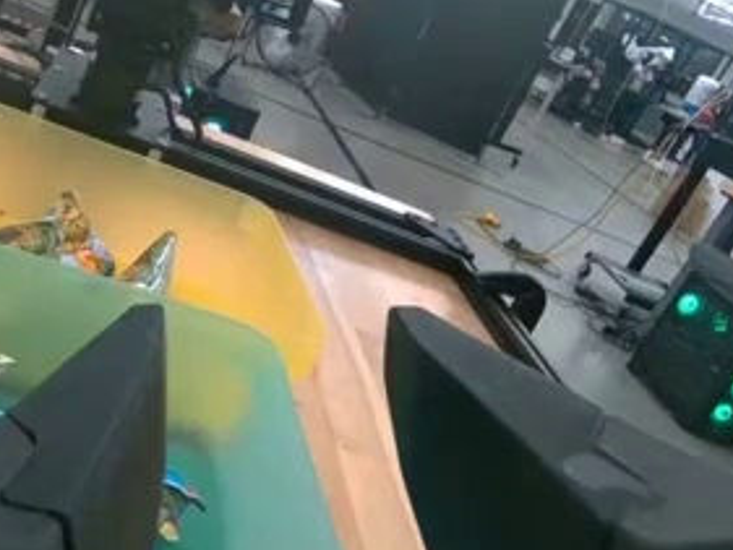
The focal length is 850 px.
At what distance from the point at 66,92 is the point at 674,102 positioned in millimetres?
5306

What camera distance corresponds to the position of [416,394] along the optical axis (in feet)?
0.336

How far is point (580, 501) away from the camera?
0.227 feet

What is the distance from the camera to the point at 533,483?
0.250ft

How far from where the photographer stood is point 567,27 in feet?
18.307

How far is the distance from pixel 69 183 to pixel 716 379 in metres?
3.346

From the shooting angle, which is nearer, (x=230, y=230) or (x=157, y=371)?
(x=157, y=371)

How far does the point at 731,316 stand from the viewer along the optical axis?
3.531 meters

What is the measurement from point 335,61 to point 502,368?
583.0cm

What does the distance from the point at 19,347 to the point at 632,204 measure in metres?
5.366

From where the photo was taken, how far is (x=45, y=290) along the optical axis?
34.3 cm

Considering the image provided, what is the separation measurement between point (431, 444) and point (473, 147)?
18.911 feet

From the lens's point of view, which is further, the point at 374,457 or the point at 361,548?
the point at 374,457

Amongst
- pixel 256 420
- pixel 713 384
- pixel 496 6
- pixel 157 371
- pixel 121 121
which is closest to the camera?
pixel 157 371

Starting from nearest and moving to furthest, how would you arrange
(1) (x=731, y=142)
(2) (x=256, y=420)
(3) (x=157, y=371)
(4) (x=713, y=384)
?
(3) (x=157, y=371), (2) (x=256, y=420), (4) (x=713, y=384), (1) (x=731, y=142)

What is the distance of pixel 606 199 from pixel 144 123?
5042 mm

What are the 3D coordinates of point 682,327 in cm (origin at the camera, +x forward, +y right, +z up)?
(371.1, 124.3, -19.9)

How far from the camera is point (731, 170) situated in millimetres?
4063

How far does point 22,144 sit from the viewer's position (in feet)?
1.612

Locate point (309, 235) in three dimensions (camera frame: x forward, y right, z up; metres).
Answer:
(0.756, -0.054, 0.036)

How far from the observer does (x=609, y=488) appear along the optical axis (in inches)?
2.66

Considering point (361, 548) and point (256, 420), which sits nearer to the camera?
point (256, 420)

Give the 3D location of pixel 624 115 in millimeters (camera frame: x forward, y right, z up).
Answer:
(5555, 1573, 1007)
